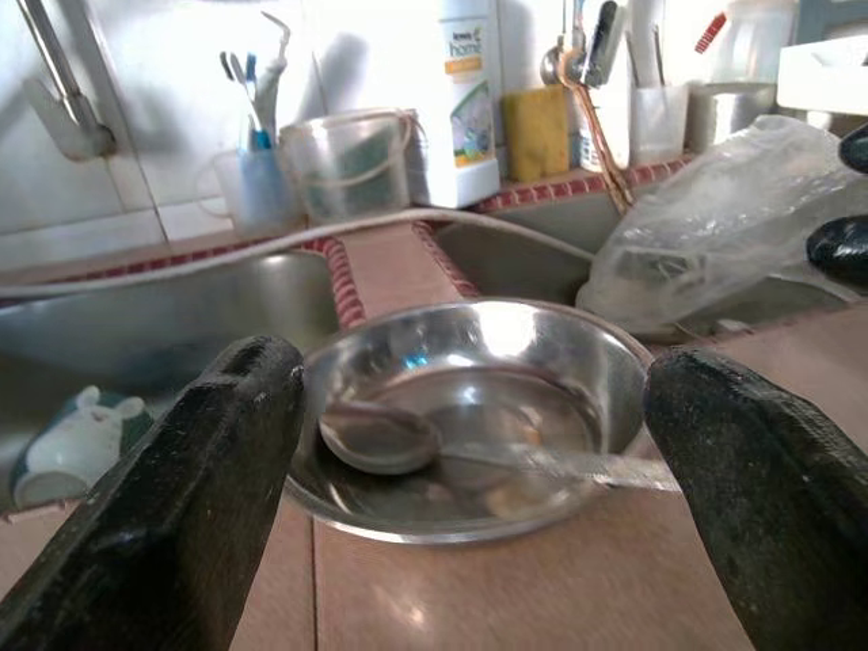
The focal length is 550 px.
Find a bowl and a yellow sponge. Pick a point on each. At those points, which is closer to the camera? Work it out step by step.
Bowl: pixel (507, 372), depth: about 25.8 cm
Yellow sponge: pixel (535, 114), depth: about 58.2 cm
Comparison: 25.8 < 58.2
Closer to the camera: bowl
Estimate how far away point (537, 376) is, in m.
0.248
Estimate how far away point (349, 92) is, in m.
0.564
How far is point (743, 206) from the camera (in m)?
0.477
